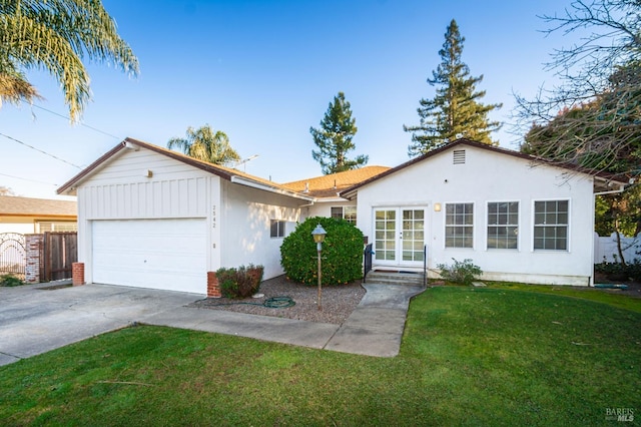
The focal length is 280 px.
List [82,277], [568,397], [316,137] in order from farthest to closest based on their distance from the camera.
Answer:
[316,137], [82,277], [568,397]

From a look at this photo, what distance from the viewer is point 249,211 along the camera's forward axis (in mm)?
9180

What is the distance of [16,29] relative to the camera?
5.81 metres

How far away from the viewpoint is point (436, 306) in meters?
6.25

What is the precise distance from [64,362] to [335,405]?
153 inches

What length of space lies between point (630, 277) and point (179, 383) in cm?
1396

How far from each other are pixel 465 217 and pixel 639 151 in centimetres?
437

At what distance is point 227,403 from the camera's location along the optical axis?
2920 millimetres

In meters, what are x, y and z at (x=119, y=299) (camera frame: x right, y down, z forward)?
(-5.50, 2.35, 7.57)

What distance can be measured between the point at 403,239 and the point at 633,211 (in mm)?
8956

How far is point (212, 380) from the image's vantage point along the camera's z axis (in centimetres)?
335

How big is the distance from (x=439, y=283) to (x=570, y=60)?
6.37m

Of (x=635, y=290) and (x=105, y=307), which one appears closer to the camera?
(x=105, y=307)

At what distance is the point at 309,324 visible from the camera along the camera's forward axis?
5371 millimetres

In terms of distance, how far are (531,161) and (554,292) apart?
3736 millimetres

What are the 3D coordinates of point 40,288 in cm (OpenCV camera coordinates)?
(-925, 246, 912)

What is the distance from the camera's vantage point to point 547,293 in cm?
734

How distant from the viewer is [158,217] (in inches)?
335

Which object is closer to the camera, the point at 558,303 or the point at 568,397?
the point at 568,397

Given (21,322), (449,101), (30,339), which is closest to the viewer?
(30,339)

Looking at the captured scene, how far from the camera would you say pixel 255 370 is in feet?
11.7

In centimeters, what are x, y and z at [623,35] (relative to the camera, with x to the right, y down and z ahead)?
(468, -275, 427)

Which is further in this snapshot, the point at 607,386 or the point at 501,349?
the point at 501,349
